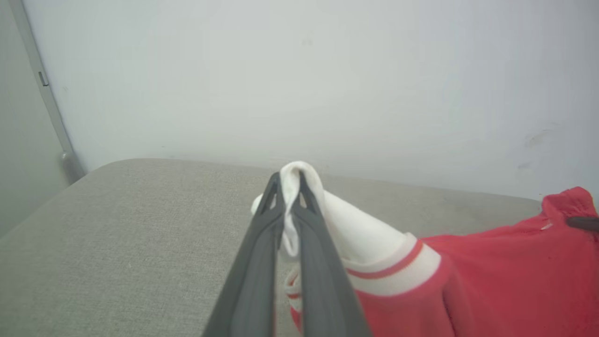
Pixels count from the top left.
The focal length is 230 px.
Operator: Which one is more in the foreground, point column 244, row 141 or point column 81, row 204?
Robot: Closer: point column 81, row 204
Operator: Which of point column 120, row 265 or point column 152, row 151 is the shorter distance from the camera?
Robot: Closer: point column 120, row 265
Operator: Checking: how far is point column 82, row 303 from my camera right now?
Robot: About 22.3 centimeters from the camera.
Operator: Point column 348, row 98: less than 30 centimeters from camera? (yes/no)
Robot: No
